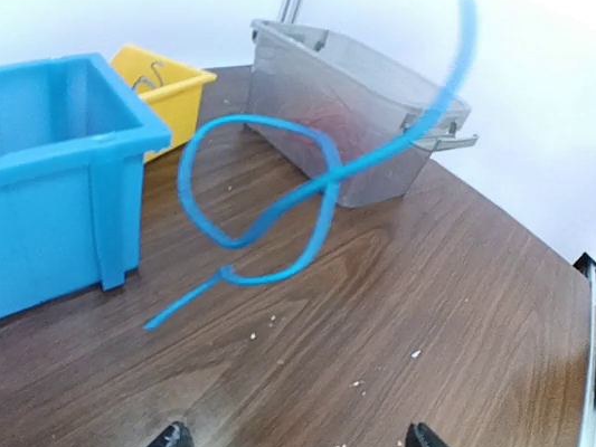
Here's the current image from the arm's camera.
Input: Checking: how far is the spot at (473, 1) from my camera right now? Reply in plain English.
Output: Roughly 19.0 inches from the viewpoint.
Input: Tell which is farther away: the spot at (225, 171) or the spot at (9, 355). Reply in plain English.
Output: The more distant is the spot at (225, 171).
Input: ok so the spot at (351, 370) and the spot at (82, 438), which one is further away from the camera in this shot
Reply in plain English.
Output: The more distant is the spot at (351, 370).
Input: Quick one: depth of the spot at (586, 272)? Reply in plain English.
Output: Roughly 19.4 inches from the viewpoint.
Input: distance camera the spot at (578, 217)
Reply in plain English.
Output: Looks like 19.5 inches.
